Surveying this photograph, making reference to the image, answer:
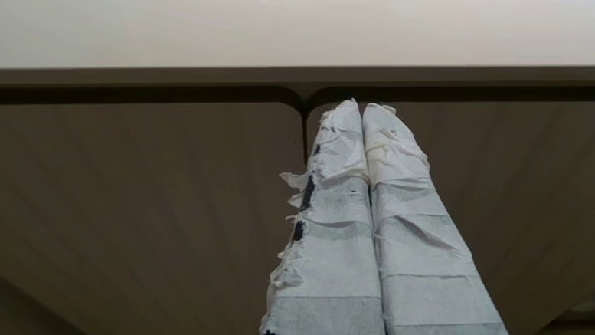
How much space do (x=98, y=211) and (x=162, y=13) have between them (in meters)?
0.235

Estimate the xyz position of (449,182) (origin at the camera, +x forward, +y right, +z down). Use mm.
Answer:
(450, 140, 13)

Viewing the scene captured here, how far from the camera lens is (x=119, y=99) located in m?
0.361

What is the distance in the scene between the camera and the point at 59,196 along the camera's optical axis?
1.583 feet

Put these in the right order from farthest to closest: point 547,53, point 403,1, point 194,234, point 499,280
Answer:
point 499,280, point 194,234, point 403,1, point 547,53

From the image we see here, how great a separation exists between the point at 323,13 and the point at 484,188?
8.88 inches

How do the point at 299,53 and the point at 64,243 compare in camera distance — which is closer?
the point at 299,53

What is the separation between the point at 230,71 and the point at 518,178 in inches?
10.95

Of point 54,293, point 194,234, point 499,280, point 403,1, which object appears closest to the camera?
point 403,1

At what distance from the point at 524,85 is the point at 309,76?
0.155 metres

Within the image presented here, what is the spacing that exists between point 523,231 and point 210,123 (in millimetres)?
362

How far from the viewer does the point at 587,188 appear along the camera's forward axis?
45.7cm

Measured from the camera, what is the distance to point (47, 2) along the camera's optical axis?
37.7 cm

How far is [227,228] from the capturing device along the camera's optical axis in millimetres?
535

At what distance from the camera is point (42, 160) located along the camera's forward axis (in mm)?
430

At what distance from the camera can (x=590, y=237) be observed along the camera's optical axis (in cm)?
54.5

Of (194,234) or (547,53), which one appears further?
(194,234)

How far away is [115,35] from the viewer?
13.93 inches

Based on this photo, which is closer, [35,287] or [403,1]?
[403,1]

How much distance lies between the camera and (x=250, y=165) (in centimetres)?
42.7

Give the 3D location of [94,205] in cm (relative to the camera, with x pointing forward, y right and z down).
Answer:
(49.6, -19.7, 3.6)

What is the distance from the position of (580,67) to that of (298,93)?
7.63 inches

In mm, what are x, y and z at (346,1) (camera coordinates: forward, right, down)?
(367, 37, -123)
